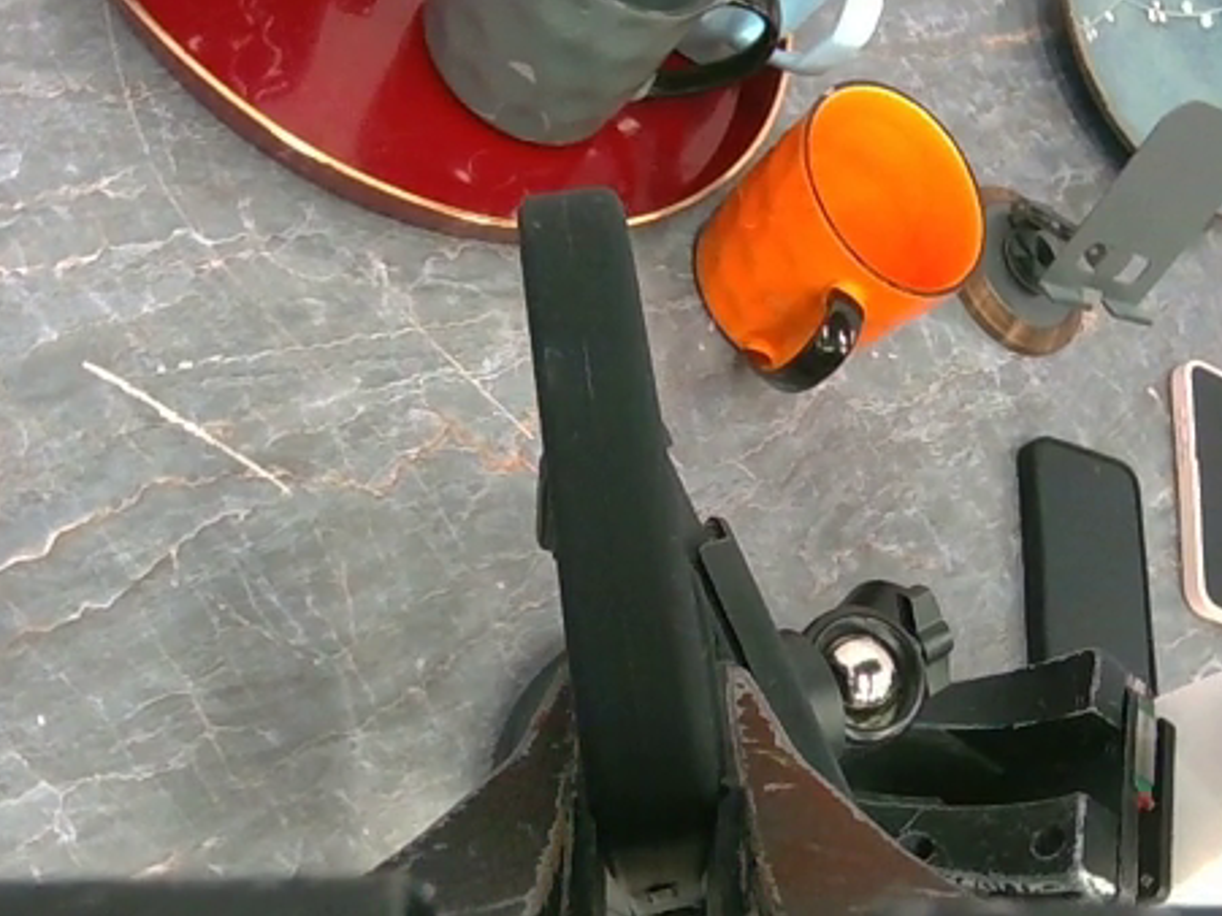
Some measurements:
To start with the leftmost of the two items in the image, which should the arm pick up, the orange cup or the phone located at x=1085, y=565?
[a] the orange cup
[b] the phone
a
Should the operator aim the camera further left or right to frame the orange cup in the middle?
[a] left
[b] right
b
Discarding the one that sits higher in the picture, which of the phone or the orange cup is kept?
[a] the orange cup
[b] the phone
b
